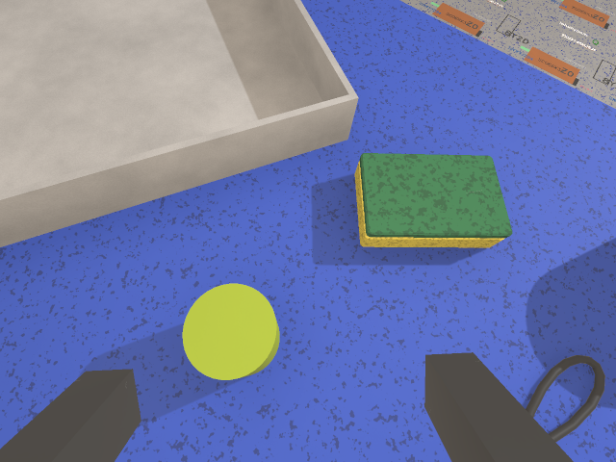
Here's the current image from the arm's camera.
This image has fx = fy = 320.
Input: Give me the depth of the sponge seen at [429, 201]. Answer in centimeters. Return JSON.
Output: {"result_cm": 19.9}
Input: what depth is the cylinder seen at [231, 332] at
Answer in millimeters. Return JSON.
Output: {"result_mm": 142}
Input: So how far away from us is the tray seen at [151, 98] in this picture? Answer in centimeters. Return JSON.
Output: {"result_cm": 24.5}
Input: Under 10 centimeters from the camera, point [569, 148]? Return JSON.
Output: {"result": false}
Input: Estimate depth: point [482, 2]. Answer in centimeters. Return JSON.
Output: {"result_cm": 128.5}
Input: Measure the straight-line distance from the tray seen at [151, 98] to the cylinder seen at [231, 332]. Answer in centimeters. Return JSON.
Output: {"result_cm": 19.7}
